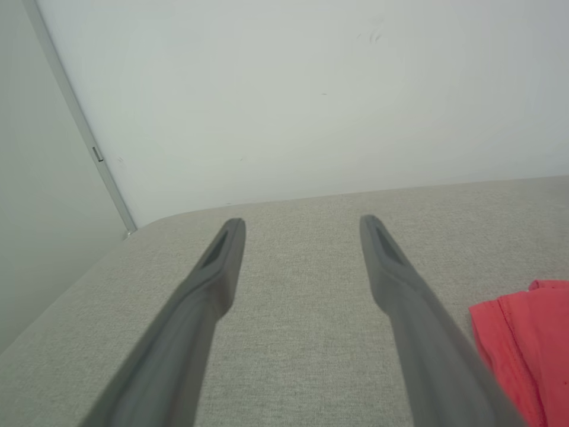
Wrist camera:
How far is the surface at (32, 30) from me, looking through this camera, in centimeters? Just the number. 60.3
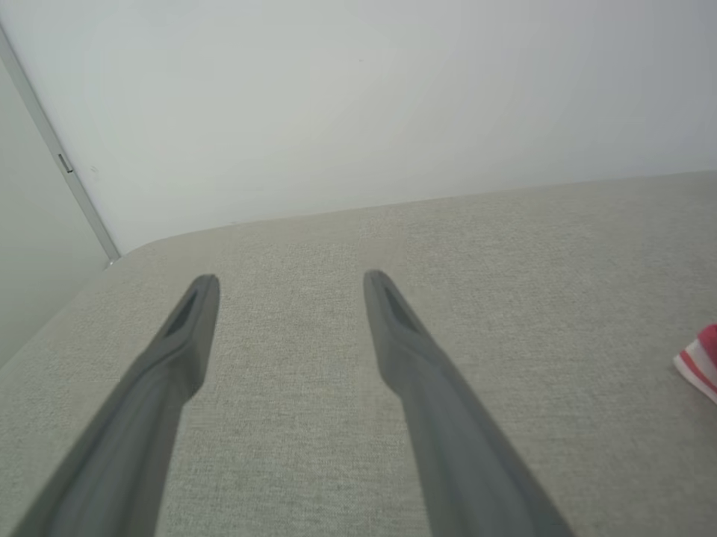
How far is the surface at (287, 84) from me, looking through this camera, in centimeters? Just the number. 56.3
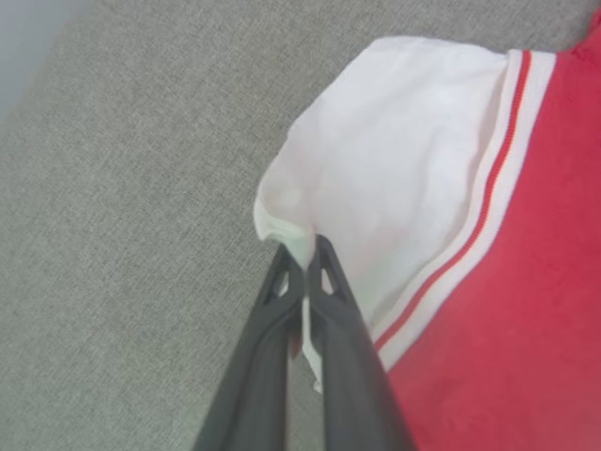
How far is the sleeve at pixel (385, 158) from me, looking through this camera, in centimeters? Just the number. 15.1
